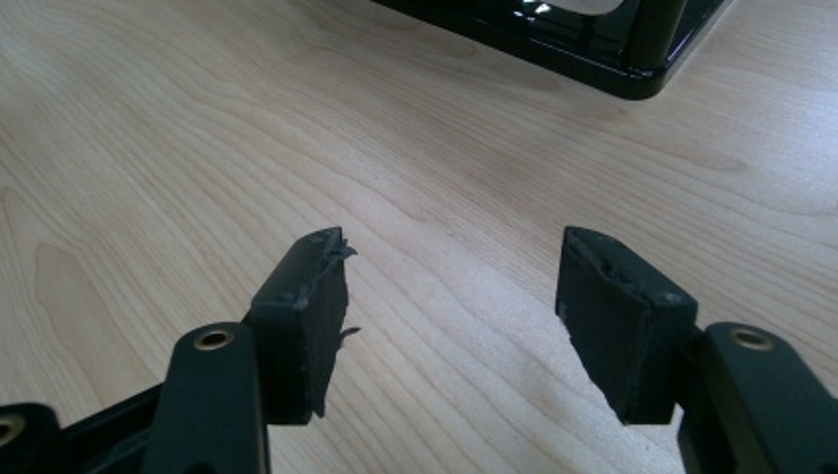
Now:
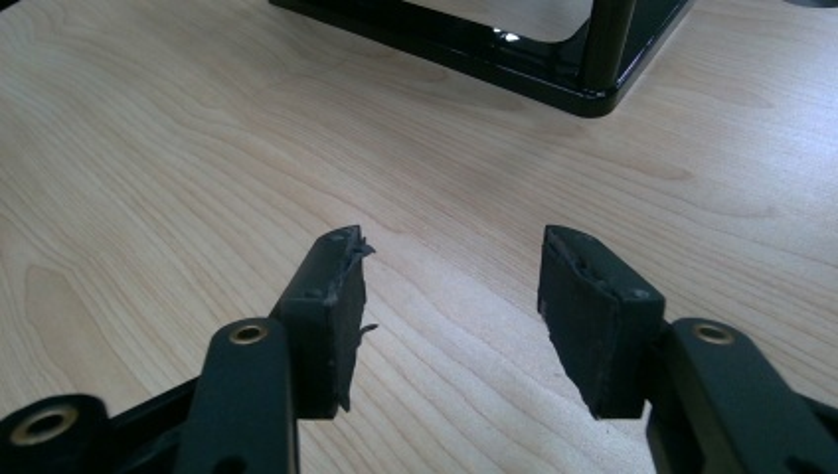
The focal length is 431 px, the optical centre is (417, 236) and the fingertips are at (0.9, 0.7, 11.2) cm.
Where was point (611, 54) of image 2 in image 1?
[663, 29]
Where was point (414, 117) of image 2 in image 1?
[439, 95]
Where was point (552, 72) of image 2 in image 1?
[584, 46]
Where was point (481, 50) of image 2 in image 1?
[513, 22]
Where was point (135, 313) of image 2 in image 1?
[145, 297]
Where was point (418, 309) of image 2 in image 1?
[441, 304]
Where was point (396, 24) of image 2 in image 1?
out of view
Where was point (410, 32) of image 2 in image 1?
[436, 2]
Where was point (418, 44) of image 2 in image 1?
[445, 15]
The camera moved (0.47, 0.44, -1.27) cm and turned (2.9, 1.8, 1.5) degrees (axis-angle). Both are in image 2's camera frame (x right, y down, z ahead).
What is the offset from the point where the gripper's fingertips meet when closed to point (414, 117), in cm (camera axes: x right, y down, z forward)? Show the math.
Same point in image 1: (439, 95)
Lens distortion: small
Without the rotation = (439, 95) rotated by (-2.9, -1.8, -1.5) degrees = (422, 119)
Parallax in x = 422 - 414 = 8 px, too small to triangulate
Depth ≈ 23.3 cm
Right of the camera = (x - centre x) * depth / focal length = (414 - 417) * 23.3 / 431 = -0.2 cm
Down from the camera = (y - centre y) * depth / focal length = (117 - 236) * 23.3 / 431 = -6.4 cm
From the fingertips = (right, down, depth) - fingertips = (-0.2, -6.4, 23.3) - (0.9, 0.7, 11.2) = (-1.1, -7.1, 12.1) cm
If I closed now, would that point be between the fingertips? no
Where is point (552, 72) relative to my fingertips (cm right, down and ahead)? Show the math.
Same point in image 1: (584, 46)
Lens distortion: small, but the point shifts too little to triangulate reliably
Depth ≈ 21.6 cm
Right of the camera = (x - centre x) * depth / focal length = (552 - 417) * 21.6 / 431 = 6.8 cm
Down from the camera = (y - centre y) * depth / focal length = (72 - 236) * 21.6 / 431 = -8.2 cm
From the fingertips = (right, down, depth) - fingertips = (6.8, -8.2, 21.6) - (0.9, 0.7, 11.2) = (5.9, -8.9, 10.4) cm
If I closed now, would that point be between the fingertips? no
